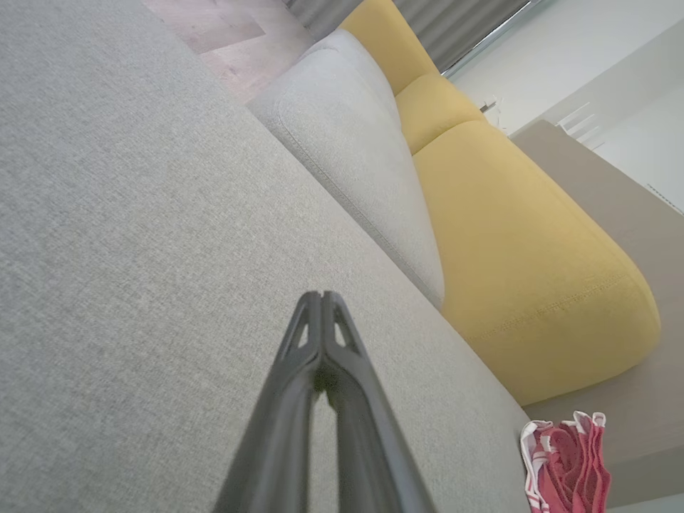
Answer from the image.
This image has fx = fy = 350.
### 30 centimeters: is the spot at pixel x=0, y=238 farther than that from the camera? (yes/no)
no

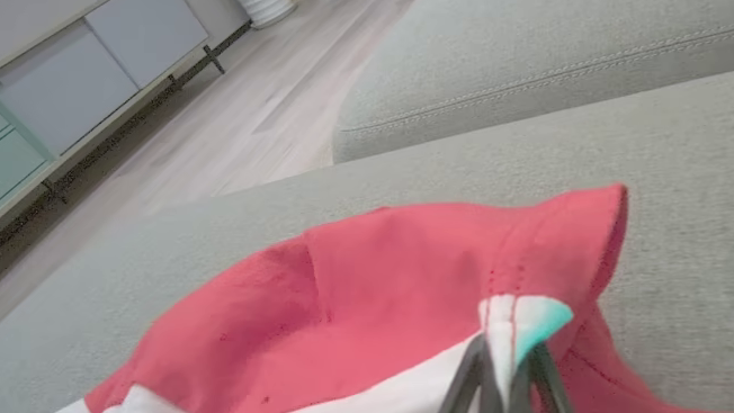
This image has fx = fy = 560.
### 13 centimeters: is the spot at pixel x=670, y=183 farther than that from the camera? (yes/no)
yes

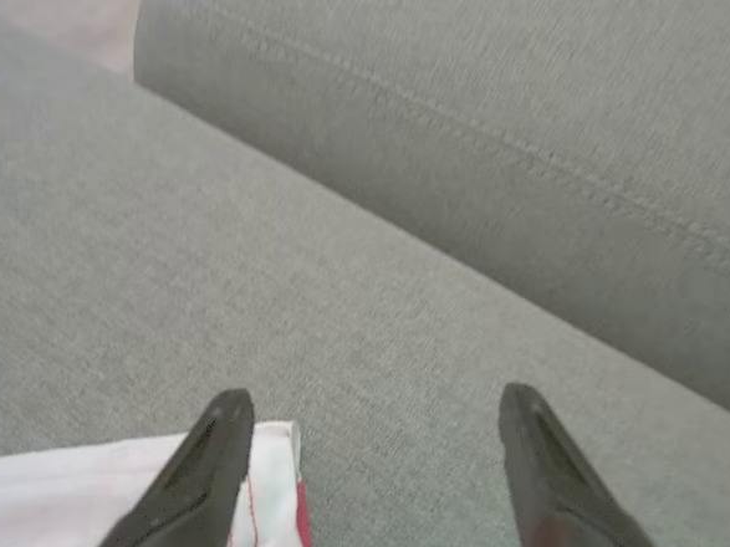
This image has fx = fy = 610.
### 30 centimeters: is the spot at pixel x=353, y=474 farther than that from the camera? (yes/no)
no

